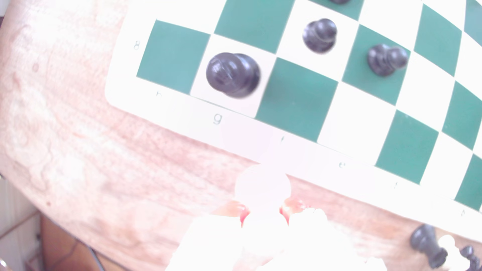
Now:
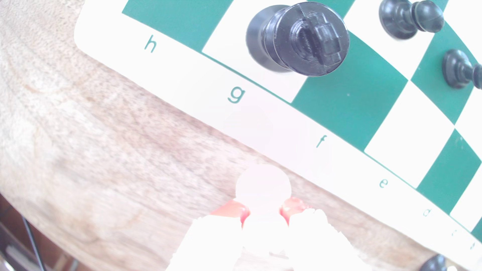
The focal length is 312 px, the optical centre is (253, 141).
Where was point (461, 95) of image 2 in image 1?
[394, 80]
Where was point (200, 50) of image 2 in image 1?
[189, 94]
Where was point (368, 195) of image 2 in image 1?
[333, 176]
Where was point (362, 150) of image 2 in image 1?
[315, 141]
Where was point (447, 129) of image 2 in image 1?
[389, 111]
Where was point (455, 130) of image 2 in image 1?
[397, 110]
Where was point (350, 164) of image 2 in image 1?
[309, 153]
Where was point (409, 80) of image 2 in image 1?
[339, 81]
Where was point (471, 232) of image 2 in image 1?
[455, 199]
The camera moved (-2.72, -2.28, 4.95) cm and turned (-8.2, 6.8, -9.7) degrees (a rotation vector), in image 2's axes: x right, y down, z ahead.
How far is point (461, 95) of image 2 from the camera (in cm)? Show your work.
Match in image 1: (394, 80)
Lens distortion: too large to triangulate
Depth ~ 10.7 cm
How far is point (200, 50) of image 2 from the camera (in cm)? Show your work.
Match in image 1: (189, 94)
Lens distortion: too large to triangulate
Depth ~ 9.6 cm
